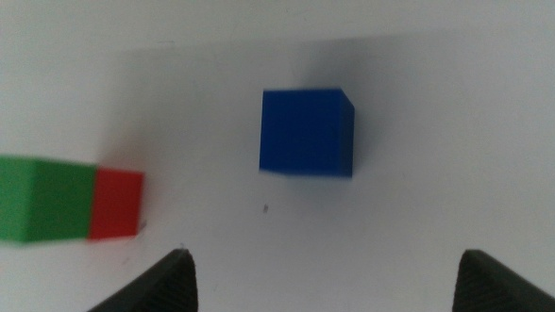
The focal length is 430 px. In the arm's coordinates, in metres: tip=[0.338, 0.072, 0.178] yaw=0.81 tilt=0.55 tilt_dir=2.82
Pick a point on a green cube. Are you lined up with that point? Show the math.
Green cube: at (47, 187)
Spot straight below the gripper: (376, 256)
Error right in the image: about -0.180 m
Error up in the image: about 0.041 m
Image right, in the arm's axes = (cos(yaw), sin(yaw)) = (cos(0.81), sin(0.81)) = (0.689, 0.724)
Image up, in the arm's axes = (-sin(yaw), cos(yaw)) = (-0.724, 0.689)
Move = error right * image right + error up * image up = -0.180 * (0.689, 0.724) + 0.041 * (-0.724, 0.689) = (-0.154, -0.102) m
Target = tip + move = (0.338, 0.072) + (-0.154, -0.102) = (0.184, -0.030) m
Length of the move = sqrt((-0.154)^2 + (-0.102)^2) = 0.185 m
Lined up (within 0.02 m)? 0.185 >= 0.02, so no
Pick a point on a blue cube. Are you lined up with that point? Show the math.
Blue cube: at (307, 114)
Spot straight below the gripper: (376, 256)
Error right in the image: about -0.034 m
Error up in the image: about 0.085 m
Image right, in the arm's axes = (cos(yaw), sin(yaw)) = (cos(0.81), sin(0.81)) = (0.689, 0.724)
Image up, in the arm's axes = (-sin(yaw), cos(yaw)) = (-0.724, 0.689)
Move = error right * image right + error up * image up = -0.034 * (0.689, 0.724) + 0.085 * (-0.724, 0.689) = (-0.085, 0.034) m
Target = tip + move = (0.338, 0.072) + (-0.085, 0.034) = (0.253, 0.106) m
Length of the move = sqrt((-0.085)^2 + 0.034^2) = 0.092 m
Lined up (within 0.02 m)? 0.092 >= 0.02, so no
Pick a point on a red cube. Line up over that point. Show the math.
Red cube: at (118, 184)
Spot straight below the gripper: (376, 256)
Error right in the image: about -0.181 m
Error up in the image: about 0.049 m
Image right, in the arm's axes = (cos(yaw), sin(yaw)) = (cos(0.81), sin(0.81)) = (0.689, 0.724)
Image up, in the arm's axes = (-sin(yaw), cos(yaw)) = (-0.724, 0.689)
Move = error right * image right + error up * image up = -0.181 * (0.689, 0.724) + 0.049 * (-0.724, 0.689) = (-0.160, -0.097) m
Target = tip + move = (0.338, 0.072) + (-0.160, -0.097) = (0.178, -0.025) m
Length of the move = sqrt((-0.160)^2 + (-0.097)^2) = 0.187 m
Lined up before moving (within 0.02 m)? 0.187 >= 0.02, so no
